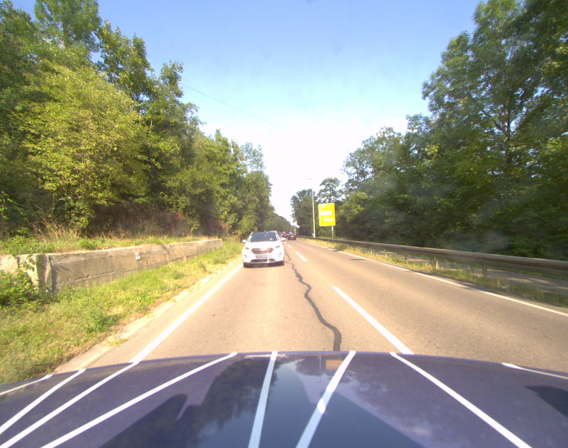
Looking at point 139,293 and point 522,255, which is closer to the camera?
point 139,293

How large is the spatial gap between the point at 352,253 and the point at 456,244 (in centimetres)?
611

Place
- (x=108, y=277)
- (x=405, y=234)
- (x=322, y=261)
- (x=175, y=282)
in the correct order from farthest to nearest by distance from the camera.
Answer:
(x=405, y=234) > (x=322, y=261) > (x=175, y=282) > (x=108, y=277)

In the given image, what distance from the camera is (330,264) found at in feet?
37.6

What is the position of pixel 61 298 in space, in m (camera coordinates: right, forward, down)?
(-4.89, 4.78, 1.65)

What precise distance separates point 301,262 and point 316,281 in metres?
4.87

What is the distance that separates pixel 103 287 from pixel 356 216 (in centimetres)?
2431

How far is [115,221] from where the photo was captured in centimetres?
1029

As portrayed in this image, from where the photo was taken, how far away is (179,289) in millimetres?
6674

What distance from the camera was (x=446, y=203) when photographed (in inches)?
437

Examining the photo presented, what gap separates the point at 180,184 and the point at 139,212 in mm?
3443

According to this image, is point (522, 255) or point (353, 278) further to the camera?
point (522, 255)

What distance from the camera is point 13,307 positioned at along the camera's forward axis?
12.7 ft

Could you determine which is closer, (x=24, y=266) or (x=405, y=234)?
(x=24, y=266)

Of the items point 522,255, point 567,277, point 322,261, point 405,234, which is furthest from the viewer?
point 405,234

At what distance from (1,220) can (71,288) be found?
3.06m

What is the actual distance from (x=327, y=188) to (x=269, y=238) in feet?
161

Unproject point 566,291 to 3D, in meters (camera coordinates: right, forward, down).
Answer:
(7.30, 6.18, 1.75)

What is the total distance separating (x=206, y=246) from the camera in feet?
50.3

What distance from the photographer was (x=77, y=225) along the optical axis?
780cm

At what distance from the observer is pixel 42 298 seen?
445 centimetres

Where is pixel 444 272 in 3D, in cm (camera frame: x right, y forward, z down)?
(571, 839, 176)

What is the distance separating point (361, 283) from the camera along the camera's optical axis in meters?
7.19
